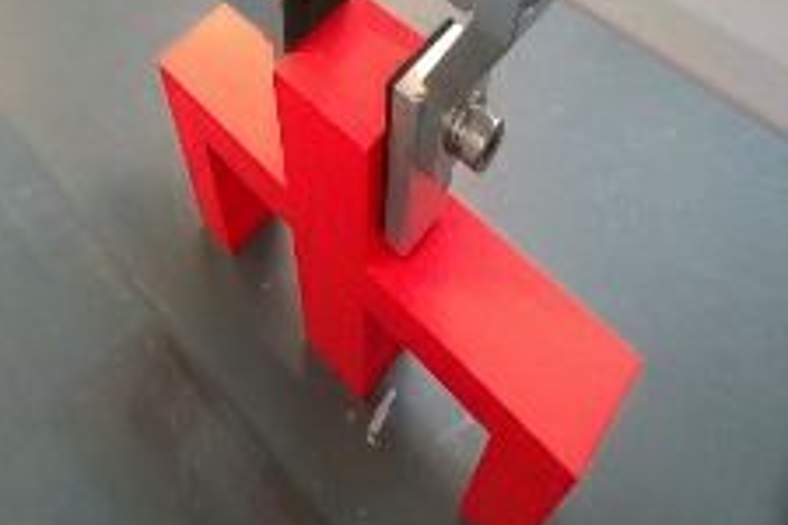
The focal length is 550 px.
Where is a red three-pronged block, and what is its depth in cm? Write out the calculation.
Pixel: (299, 138)
Opposite edges: (210, 18), (594, 450)
Size in pixels = √((594 - 210)² + (450 - 18)²) = 578 px
Actual size ≈ 16.6 cm
Distance from the camera = focal length × actual size / size in pixels = 550 × 16.6 / 578 = 15.8 cm
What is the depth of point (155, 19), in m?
0.296
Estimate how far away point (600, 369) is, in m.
0.140
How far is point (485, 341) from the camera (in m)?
0.144
